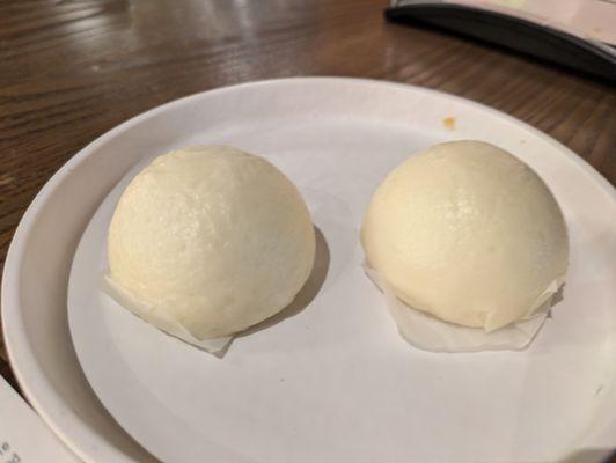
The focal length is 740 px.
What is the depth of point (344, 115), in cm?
34.2
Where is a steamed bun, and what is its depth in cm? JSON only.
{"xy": [210, 241], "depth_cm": 24.4}
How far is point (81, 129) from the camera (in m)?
0.340
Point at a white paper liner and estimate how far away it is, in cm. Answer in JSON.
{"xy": [456, 333], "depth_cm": 25.4}
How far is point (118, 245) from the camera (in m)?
0.256
